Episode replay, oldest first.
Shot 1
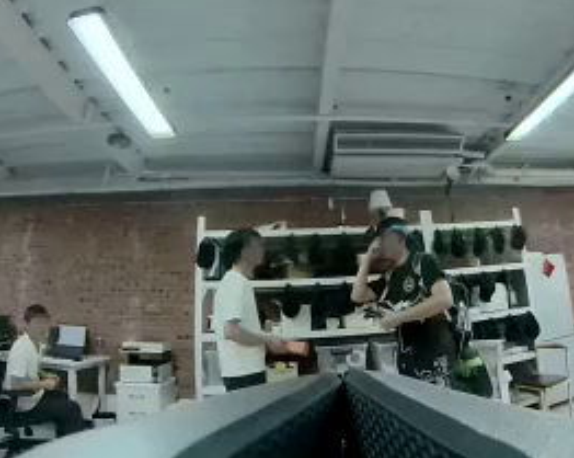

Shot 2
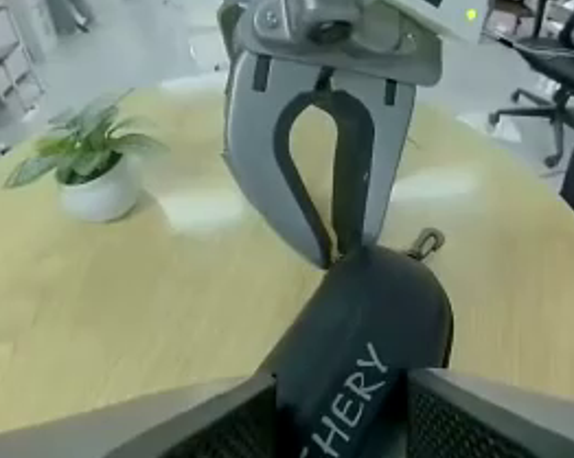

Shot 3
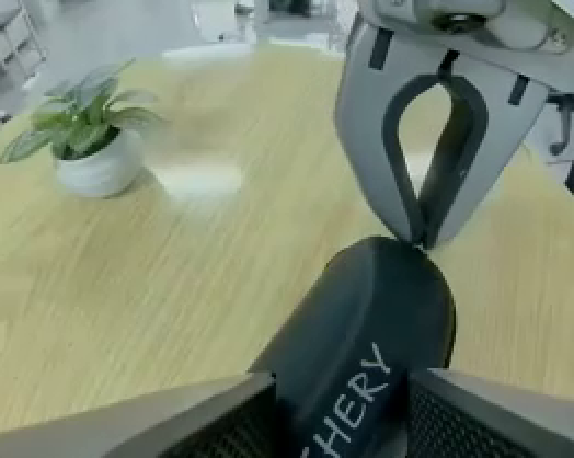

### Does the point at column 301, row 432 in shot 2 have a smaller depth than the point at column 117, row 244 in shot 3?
Yes.

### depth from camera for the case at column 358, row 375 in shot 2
Around 0.4 feet.

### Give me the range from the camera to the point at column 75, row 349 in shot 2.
Around 0.6 feet.

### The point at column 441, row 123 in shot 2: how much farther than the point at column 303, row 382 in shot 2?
Around 0.6 feet.

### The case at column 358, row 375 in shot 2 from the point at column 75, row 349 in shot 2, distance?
Around 0.6 feet.

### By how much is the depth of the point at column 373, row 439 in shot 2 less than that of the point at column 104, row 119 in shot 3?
0.3 feet.

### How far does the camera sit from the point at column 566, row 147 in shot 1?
Around 11.0 feet.

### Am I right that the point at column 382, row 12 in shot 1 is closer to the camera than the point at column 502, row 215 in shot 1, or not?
Yes.

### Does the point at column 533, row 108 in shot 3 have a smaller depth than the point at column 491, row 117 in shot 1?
Yes.

